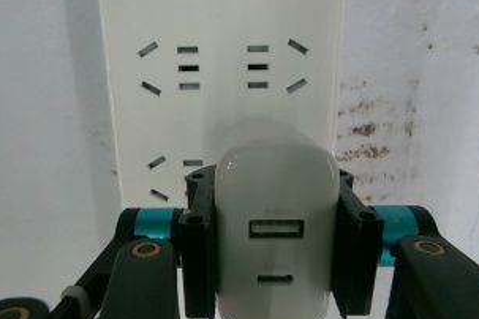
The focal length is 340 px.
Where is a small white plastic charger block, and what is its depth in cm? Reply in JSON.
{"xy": [275, 182], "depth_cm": 8.4}
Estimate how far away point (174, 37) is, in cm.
12.2
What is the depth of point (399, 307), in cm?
7.0
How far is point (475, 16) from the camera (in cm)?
14.6
